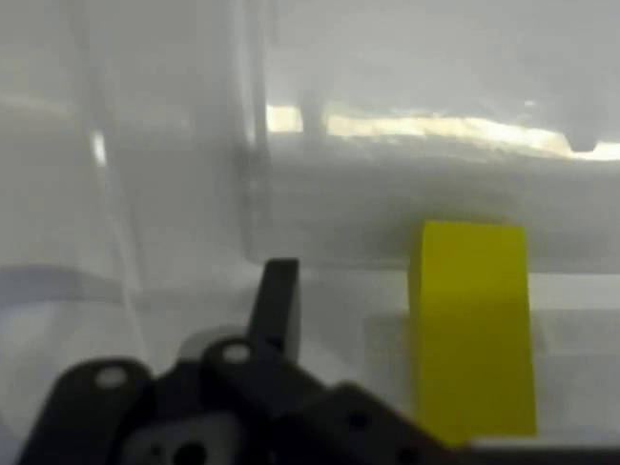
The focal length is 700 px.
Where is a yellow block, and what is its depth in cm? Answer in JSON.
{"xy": [473, 327], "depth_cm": 16.7}
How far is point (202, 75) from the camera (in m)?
0.167
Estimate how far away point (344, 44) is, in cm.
16.4
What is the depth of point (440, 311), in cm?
16.9
